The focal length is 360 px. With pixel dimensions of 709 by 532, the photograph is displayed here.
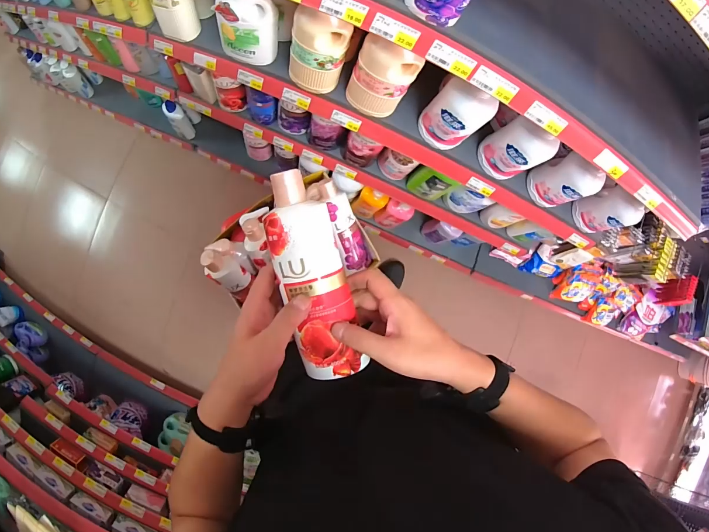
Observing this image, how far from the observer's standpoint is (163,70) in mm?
789

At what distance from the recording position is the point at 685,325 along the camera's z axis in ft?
4.034

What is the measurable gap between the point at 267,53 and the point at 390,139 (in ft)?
1.079

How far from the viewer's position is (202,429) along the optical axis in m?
0.326

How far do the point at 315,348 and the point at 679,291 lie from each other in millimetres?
1635

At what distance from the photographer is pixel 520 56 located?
42.2 centimetres

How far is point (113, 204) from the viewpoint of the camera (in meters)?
1.276

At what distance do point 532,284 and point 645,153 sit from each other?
1.034 meters

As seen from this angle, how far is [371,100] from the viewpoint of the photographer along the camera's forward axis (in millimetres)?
644

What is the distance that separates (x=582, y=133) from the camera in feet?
1.325

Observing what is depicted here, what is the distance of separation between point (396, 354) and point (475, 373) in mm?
85

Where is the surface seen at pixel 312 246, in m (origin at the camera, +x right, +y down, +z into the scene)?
(-0.040, -0.018, 0.337)

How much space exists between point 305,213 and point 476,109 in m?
0.382

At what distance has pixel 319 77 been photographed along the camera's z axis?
0.606 meters

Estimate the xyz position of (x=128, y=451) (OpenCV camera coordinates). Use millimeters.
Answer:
(-671, 530, 777)

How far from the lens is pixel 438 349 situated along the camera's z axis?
1.096 feet

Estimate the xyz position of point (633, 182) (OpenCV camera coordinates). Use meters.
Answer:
(0.440, -0.129, 0.434)
